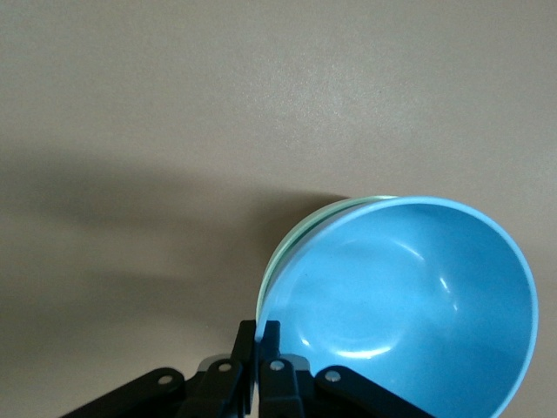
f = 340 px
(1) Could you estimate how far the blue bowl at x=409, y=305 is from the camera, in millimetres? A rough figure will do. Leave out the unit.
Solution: 180
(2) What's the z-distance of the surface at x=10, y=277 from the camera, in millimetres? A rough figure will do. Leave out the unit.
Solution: 206
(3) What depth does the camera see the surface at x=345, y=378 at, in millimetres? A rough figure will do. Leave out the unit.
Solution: 108
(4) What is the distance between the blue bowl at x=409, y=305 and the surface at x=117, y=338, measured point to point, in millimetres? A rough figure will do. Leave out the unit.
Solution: 189
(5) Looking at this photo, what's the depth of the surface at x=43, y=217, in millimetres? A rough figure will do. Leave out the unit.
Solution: 202
